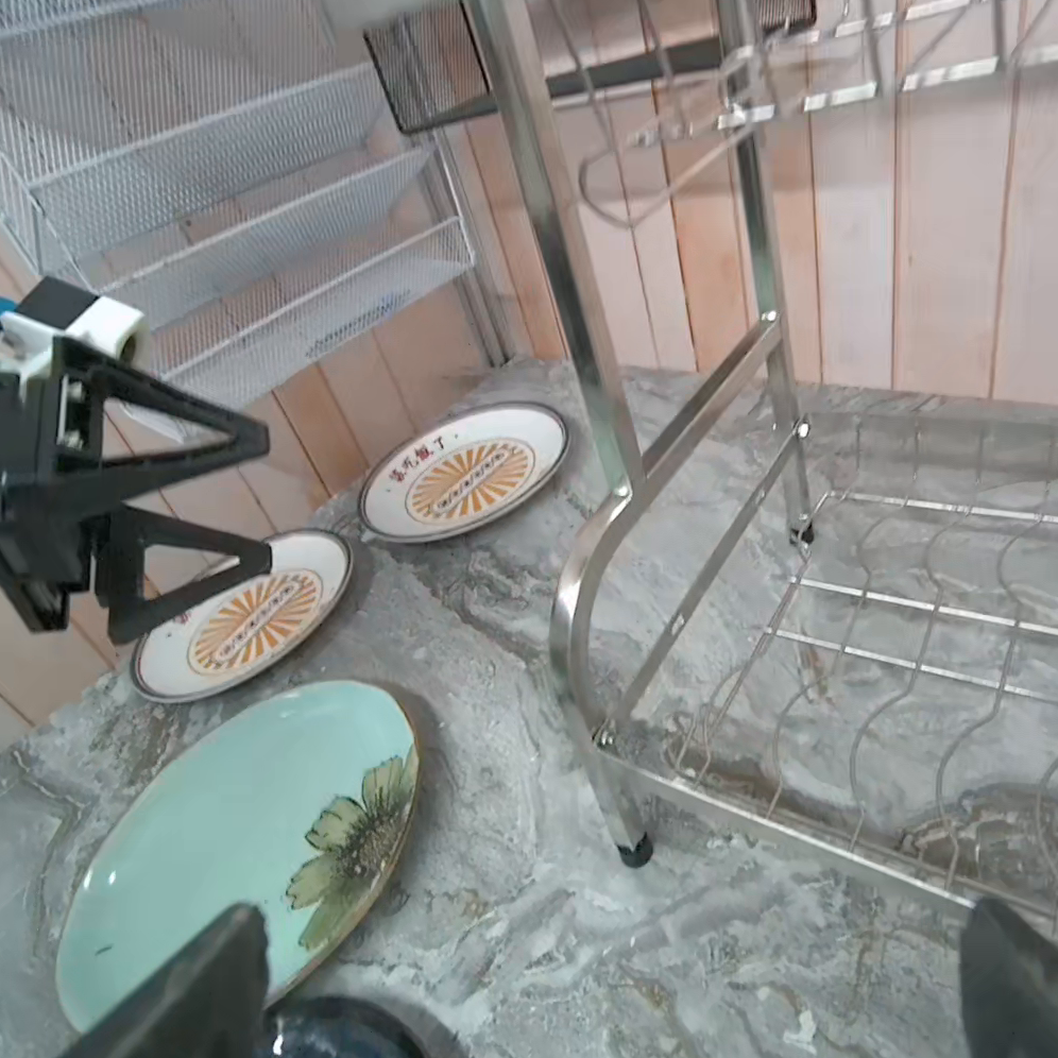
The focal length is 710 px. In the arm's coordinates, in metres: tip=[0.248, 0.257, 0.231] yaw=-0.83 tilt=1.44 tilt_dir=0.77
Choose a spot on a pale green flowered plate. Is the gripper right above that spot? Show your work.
Pale green flowered plate: at (273, 819)
Spot straight below the gripper: below the image
Offset right in the image ~ -0.251 m
Offset up in the image ~ 0.204 m
Image right, in the arm's axes = (cos(yaw), sin(yaw)) = (cos(-0.83), sin(-0.83)) = (0.675, -0.738)
Image up, in the arm's axes = (-sin(yaw), cos(yaw)) = (0.738, 0.675)
Move = offset right * image right + offset up * image up = -0.251 * (0.675, -0.738) + 0.204 * (0.738, 0.675) = (-0.019, 0.323) m
Target = tip + move = (0.248, 0.257) + (-0.019, 0.323) = (0.229, 0.580) m
Length of the move = sqrt((-0.019)**2 + 0.323**2) = 0.324 m
Lined up (within 0.02 m)? 0.324 >= 0.02, so no
